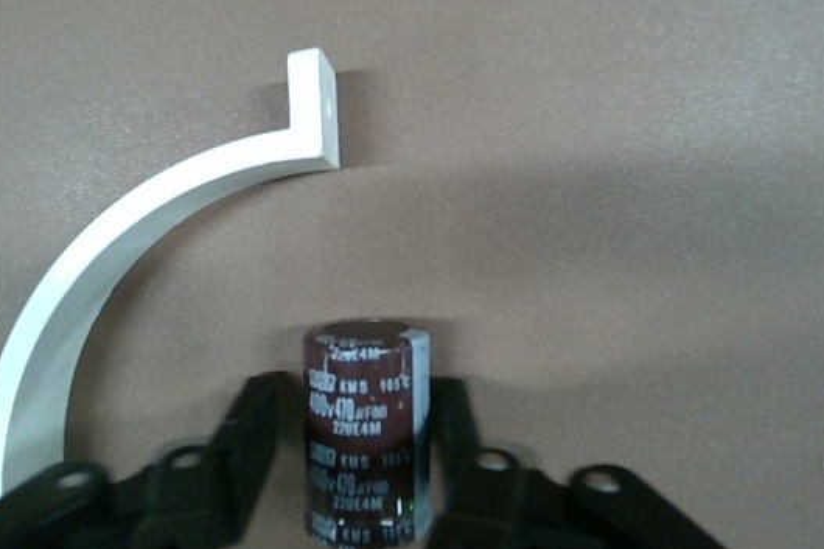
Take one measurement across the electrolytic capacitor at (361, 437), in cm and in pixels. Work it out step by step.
True size ~ 2.8 cm
Edge pixels: (305, 437), (428, 437)
Apparent size = 428 - 305 = 123 px
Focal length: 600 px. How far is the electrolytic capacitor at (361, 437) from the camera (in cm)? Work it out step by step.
Distance = focal length * true size / apparent size = 600 * 2.8 / 123 = 13.7 cm
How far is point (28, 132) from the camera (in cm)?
16.1
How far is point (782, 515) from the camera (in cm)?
15.6
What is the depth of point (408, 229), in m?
0.16
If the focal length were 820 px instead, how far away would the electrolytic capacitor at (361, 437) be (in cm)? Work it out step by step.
Distance = focal length * true size / apparent size = 820 * 2.8 / 123 = 18.7 cm
